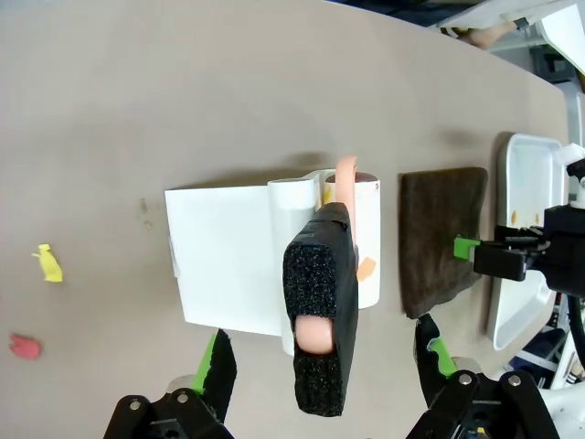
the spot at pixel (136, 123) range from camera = 21.0 centimeters.
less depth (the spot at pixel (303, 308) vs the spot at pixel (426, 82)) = The spot at pixel (303, 308).
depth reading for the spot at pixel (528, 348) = 186.7 centimeters.
